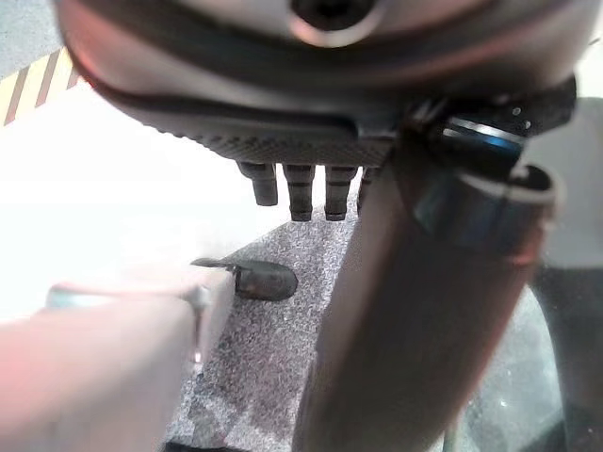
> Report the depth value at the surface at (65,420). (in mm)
116 mm.
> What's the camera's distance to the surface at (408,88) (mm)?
53 mm.
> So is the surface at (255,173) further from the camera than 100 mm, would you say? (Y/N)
Y.
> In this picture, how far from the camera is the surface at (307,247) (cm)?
58.5 cm.
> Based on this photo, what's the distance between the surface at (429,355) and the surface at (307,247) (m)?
0.518 m.
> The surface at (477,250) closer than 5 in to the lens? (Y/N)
Y.
